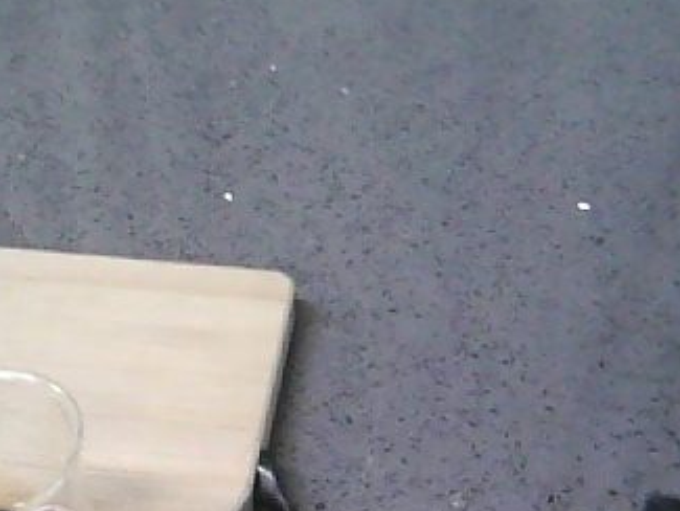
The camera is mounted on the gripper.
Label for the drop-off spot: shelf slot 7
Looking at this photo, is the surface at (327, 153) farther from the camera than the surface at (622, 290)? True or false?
true
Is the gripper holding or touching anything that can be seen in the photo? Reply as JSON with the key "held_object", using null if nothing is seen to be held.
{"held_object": null}
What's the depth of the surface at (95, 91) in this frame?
50.4 cm
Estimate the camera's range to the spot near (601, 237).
42.4 cm
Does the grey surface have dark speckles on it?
Yes, it does
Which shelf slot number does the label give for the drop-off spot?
Slot 7
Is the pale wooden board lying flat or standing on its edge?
Lying flat
